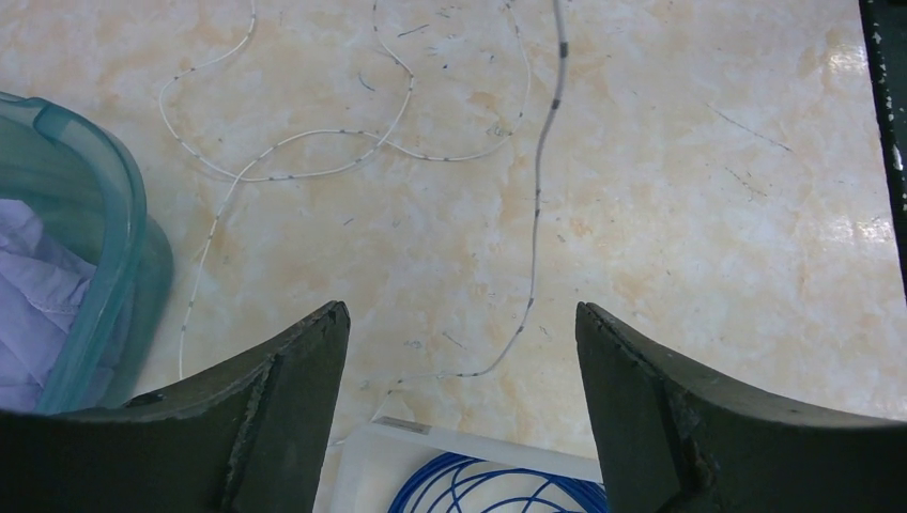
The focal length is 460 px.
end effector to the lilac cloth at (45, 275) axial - 3in
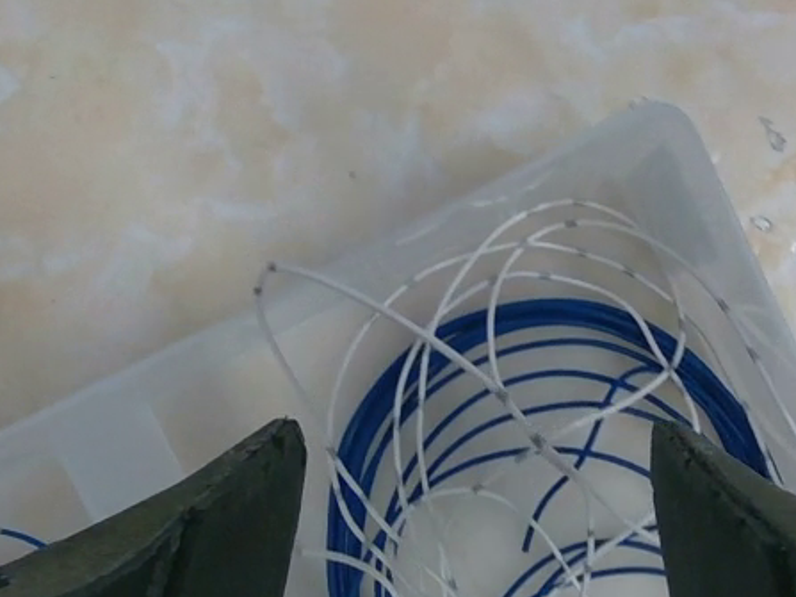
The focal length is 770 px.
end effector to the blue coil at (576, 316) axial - 2in
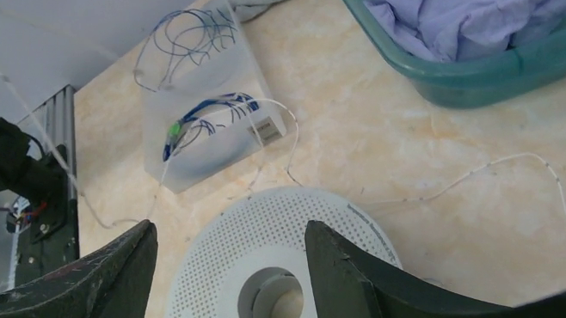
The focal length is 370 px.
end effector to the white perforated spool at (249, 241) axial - 3in
